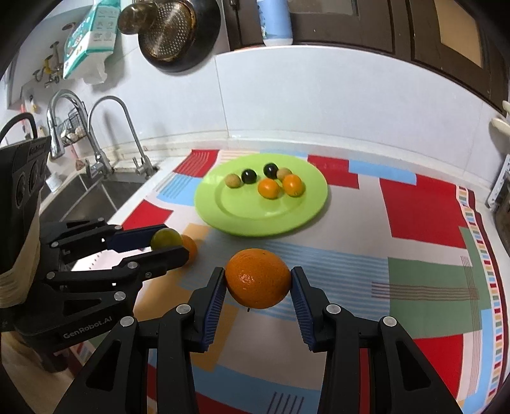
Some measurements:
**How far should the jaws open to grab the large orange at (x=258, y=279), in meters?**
Somewhere near 0.038 m.

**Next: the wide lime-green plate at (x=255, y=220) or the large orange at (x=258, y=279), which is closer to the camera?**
The large orange is closer.

